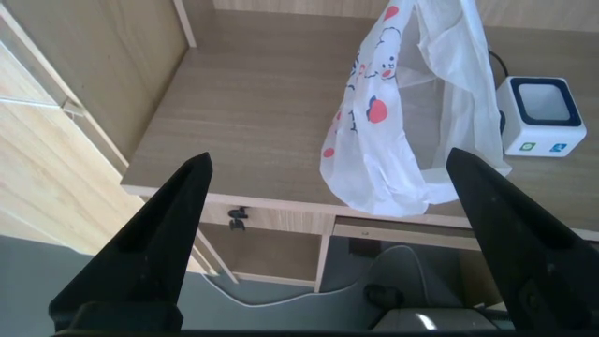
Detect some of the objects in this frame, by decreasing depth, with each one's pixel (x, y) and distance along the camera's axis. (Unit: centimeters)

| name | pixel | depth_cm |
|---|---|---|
| white plastic bag | [420, 87] | 56.0 |
| white square device | [542, 117] | 45.8 |

